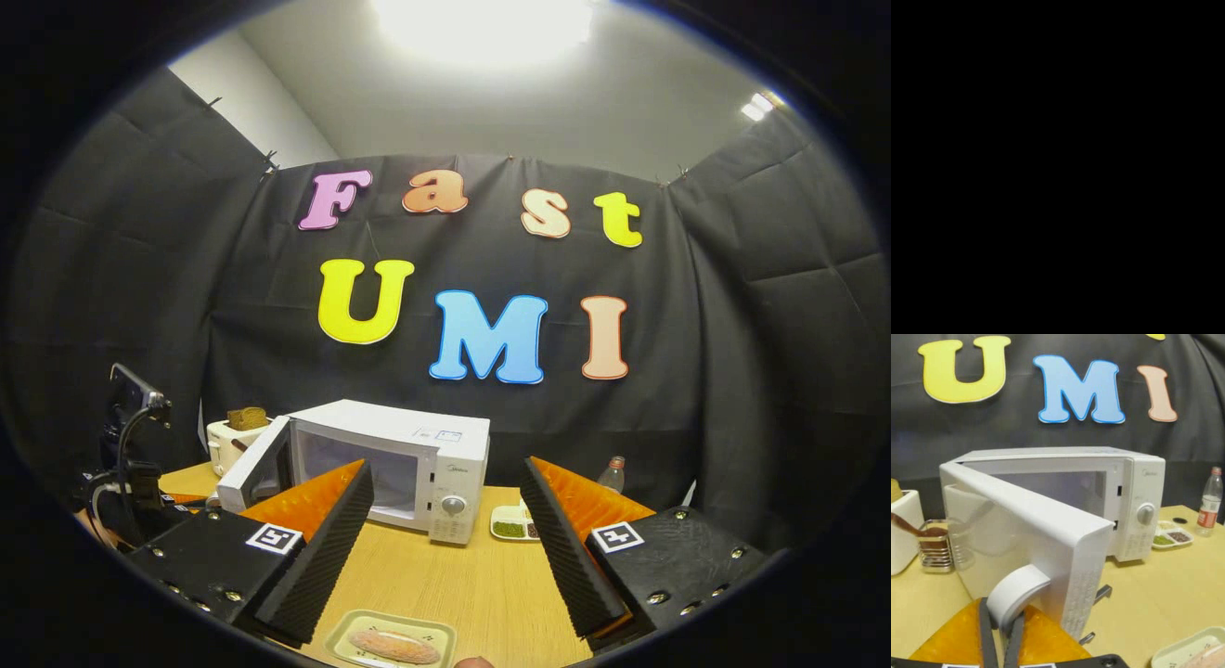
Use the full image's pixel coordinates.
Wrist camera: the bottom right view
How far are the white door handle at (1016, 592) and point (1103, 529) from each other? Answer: around 6.3 centimeters
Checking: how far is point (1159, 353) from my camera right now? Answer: around 86.1 centimeters
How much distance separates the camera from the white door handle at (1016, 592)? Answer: around 12.0 centimeters
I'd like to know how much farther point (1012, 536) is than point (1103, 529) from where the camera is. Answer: around 3.8 centimeters
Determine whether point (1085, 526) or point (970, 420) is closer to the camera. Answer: point (1085, 526)
